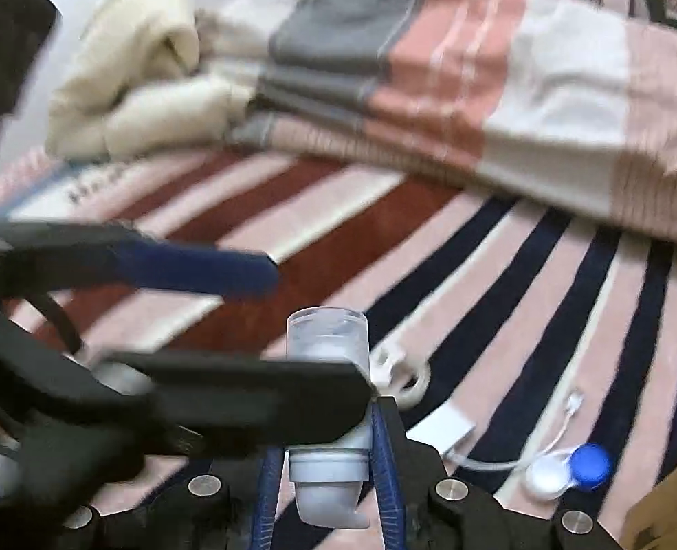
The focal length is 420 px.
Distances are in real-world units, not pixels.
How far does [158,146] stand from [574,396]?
680 mm

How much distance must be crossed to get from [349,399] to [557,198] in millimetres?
456

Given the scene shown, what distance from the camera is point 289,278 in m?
0.39

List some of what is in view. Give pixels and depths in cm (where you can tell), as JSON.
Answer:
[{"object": "clear cap", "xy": [327, 337]}, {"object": "cable", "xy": [505, 465]}, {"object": "tape roll", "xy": [401, 375], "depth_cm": 29.7}]

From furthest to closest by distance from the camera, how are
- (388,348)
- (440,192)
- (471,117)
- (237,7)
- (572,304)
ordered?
(237,7), (440,192), (471,117), (572,304), (388,348)

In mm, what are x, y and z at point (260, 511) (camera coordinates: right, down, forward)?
(-14, 44, 69)

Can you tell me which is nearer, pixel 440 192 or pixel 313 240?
pixel 313 240

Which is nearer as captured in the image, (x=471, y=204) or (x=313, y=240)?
(x=313, y=240)

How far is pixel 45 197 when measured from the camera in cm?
58.6

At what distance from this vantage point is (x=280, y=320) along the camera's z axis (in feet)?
1.15

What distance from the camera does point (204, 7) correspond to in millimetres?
656

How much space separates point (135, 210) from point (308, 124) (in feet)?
0.88

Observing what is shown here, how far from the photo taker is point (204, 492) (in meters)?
0.07

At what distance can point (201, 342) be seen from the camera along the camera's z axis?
334 mm

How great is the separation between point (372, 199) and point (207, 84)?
13.04 inches

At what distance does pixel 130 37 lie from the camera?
1.843 ft

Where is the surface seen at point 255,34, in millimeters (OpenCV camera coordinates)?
(-128, -387, 593)

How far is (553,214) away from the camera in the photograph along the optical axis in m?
0.46
